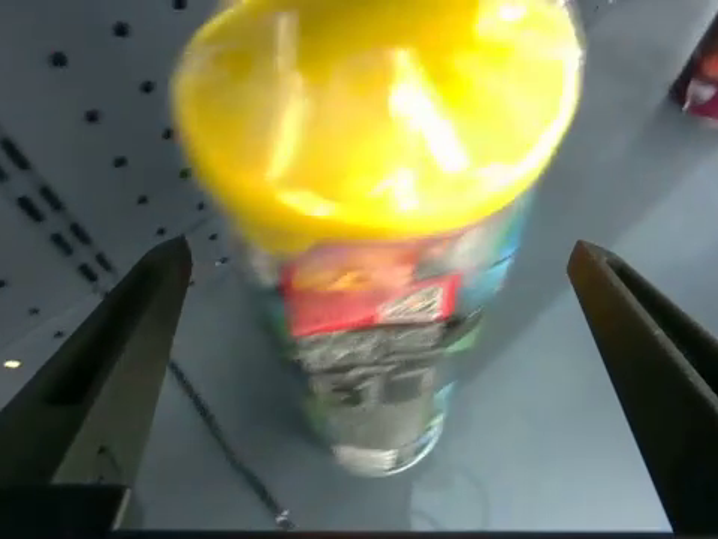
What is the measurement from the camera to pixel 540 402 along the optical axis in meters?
0.260

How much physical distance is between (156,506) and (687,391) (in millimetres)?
240

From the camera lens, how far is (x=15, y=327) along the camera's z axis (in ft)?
0.797

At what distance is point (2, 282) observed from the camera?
22.7cm

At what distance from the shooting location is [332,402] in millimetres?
156

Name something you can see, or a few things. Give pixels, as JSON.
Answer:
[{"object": "yellow-lidded green canister", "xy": [392, 300]}]

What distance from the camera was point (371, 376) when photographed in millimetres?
135

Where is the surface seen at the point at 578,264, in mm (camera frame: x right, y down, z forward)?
(55, -1, 126)

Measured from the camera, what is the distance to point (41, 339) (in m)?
0.257

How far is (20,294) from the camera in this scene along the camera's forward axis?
0.767 ft

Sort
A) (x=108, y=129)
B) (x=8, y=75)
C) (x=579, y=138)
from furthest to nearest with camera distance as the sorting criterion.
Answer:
(x=579, y=138) > (x=108, y=129) > (x=8, y=75)

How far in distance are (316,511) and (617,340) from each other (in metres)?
0.179

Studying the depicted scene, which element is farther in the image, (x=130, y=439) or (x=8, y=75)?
(x=8, y=75)

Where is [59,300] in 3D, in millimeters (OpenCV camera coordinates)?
(-156, 16, 251)

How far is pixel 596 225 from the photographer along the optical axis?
1.071ft

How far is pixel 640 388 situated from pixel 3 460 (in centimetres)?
11.0

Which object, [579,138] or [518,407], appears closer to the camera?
[518,407]

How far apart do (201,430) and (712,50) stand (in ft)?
1.347
